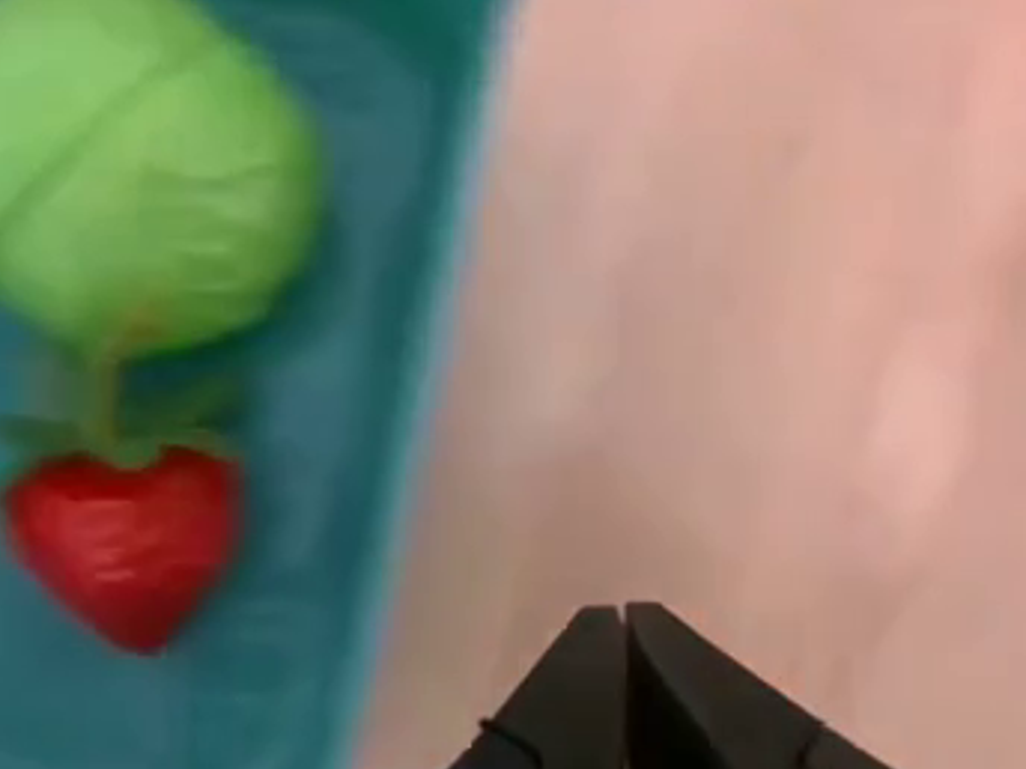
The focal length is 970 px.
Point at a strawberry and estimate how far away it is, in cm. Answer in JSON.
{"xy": [123, 532], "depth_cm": 14.0}
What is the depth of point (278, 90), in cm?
13.1
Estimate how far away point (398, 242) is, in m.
0.159
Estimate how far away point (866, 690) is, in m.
0.161
